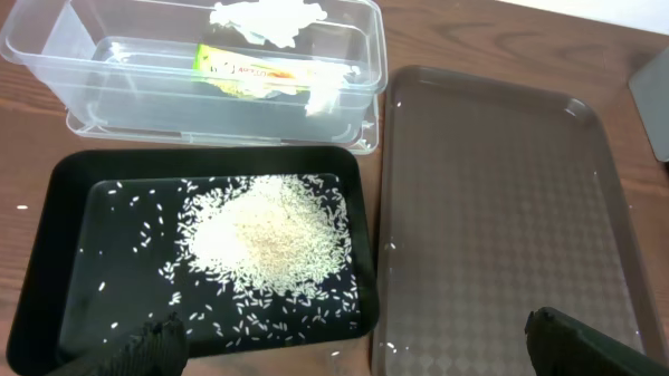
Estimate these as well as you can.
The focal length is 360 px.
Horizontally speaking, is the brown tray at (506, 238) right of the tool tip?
Yep

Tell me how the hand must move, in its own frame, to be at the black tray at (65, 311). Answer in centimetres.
Left 23.9 cm, down 14.0 cm and forward 15.5 cm

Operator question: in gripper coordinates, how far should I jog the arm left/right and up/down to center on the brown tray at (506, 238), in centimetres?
Right 16.7 cm and down 13.9 cm

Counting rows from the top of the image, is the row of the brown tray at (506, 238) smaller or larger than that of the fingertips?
Smaller

